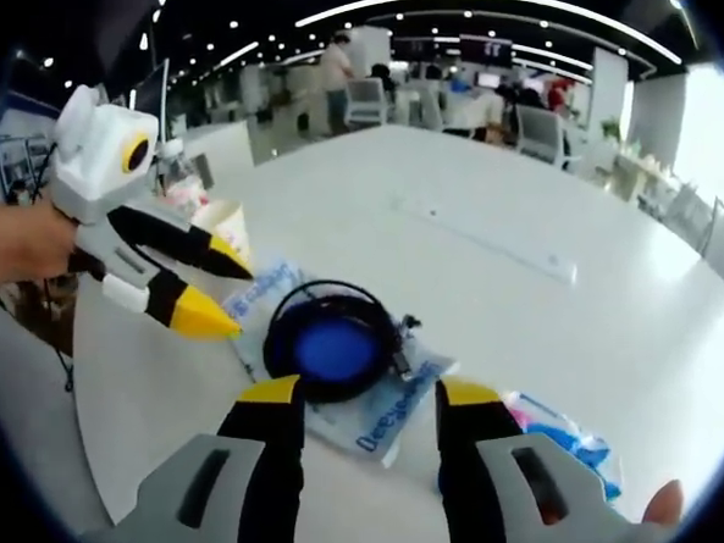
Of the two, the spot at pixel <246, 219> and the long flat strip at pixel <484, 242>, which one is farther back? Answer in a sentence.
Depth comparison of the spot at pixel <246, 219> and the long flat strip at pixel <484, 242>: the farther is the spot at pixel <246, 219>.
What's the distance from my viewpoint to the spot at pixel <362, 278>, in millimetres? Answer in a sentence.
The spot at pixel <362, 278> lies at roughly 289 millimetres from the camera.
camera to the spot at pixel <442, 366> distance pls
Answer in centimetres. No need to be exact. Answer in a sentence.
From the lens, the spot at pixel <442, 366> is about 18 centimetres away.
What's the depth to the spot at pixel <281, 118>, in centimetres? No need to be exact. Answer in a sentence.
From the lens, the spot at pixel <281, 118> is about 398 centimetres away.
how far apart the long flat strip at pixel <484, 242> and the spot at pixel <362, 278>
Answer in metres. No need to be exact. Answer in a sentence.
The direct distance between the long flat strip at pixel <484, 242> and the spot at pixel <362, 278> works out to 0.18 metres.
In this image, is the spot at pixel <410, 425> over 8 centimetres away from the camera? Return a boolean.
True
